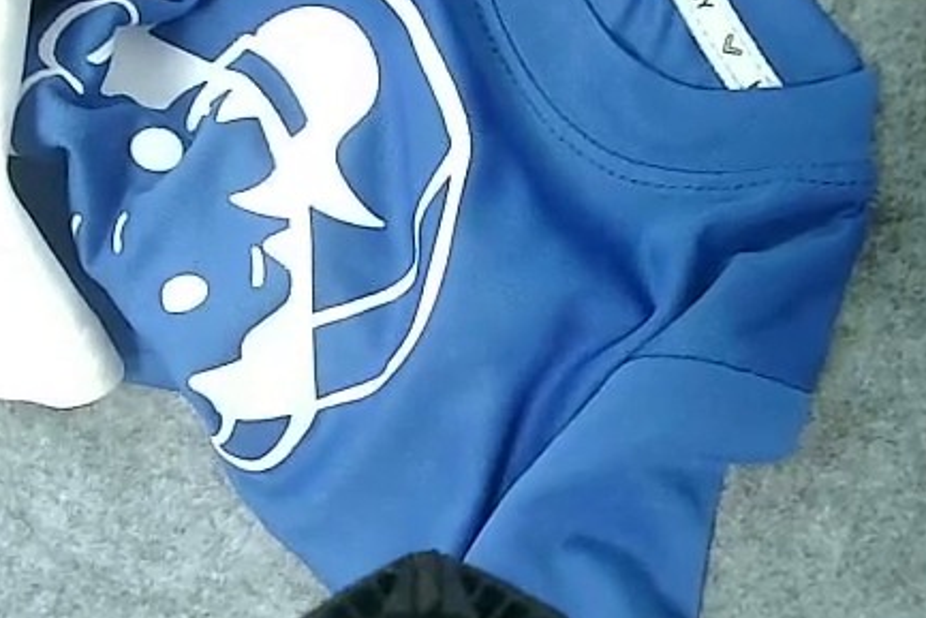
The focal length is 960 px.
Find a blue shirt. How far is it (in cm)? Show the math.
Position in the image: (403, 180)
Edges: (79, 283), (838, 304)
Size in the image = √((838 - 79)² + (304 - 283)²) = 759 px
Real size ≈ 17.9 cm
Depth = focal length · real size / size in the image = 960 · 17.9 / 759 = 22.6 cm
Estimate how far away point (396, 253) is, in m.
0.225
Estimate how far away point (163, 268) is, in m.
0.224
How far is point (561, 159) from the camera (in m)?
0.231
